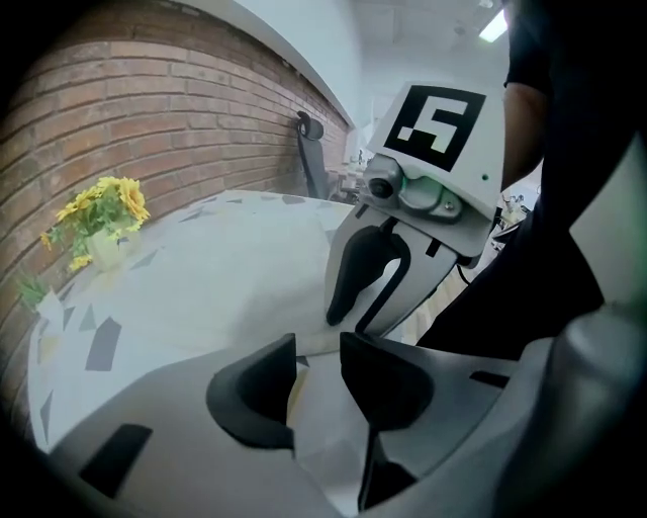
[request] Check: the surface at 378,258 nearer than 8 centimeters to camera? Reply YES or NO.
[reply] NO.
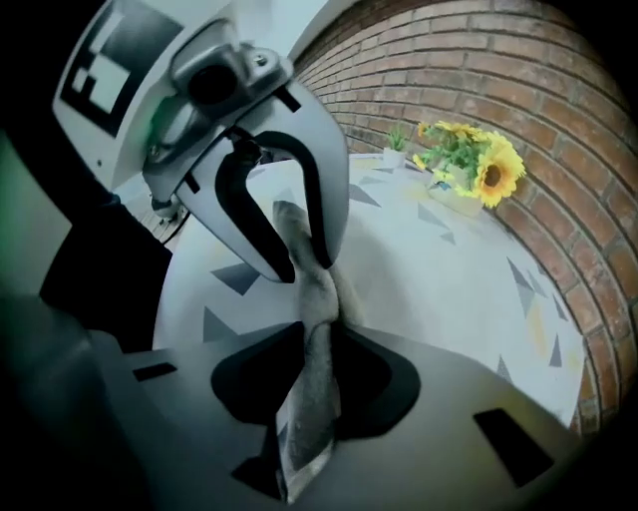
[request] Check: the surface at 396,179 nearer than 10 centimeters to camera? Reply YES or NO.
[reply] NO.
